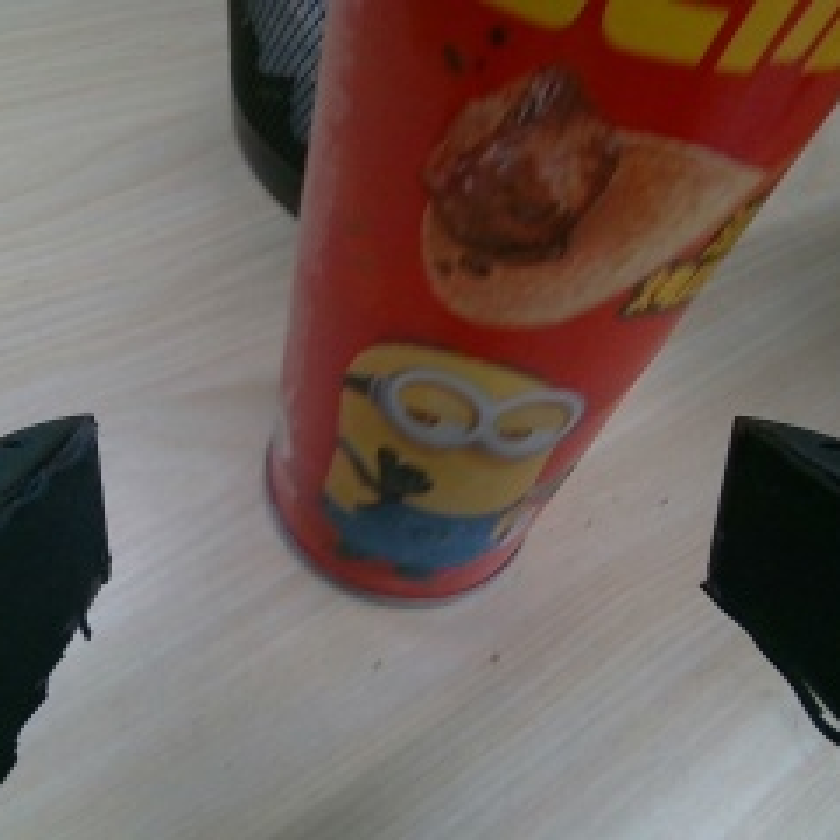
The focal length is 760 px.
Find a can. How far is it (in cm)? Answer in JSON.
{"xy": [561, 138], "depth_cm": 8.2}
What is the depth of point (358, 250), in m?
0.109
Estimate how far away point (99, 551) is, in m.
0.088
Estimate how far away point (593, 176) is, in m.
0.085
